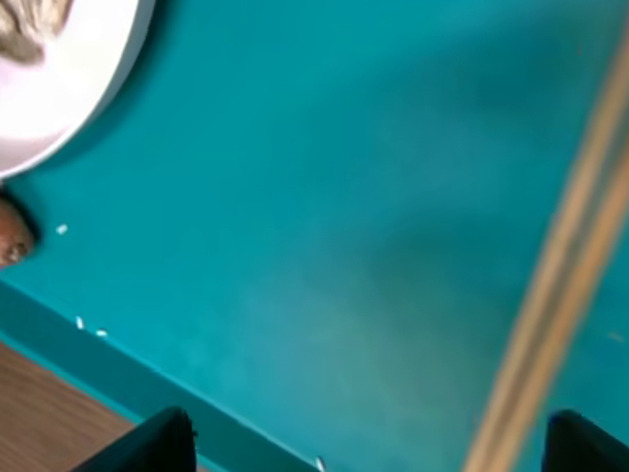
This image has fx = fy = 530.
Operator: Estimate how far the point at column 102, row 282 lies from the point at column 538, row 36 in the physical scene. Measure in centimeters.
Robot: 19 centimeters.
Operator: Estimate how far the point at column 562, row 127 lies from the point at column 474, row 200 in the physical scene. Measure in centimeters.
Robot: 3 centimeters.
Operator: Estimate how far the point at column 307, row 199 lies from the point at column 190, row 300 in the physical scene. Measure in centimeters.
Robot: 7 centimeters.
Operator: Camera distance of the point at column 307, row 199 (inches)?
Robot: 7 inches.
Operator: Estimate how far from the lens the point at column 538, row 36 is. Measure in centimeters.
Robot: 15 centimeters.
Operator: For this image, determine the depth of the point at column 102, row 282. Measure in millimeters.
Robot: 227 millimeters.
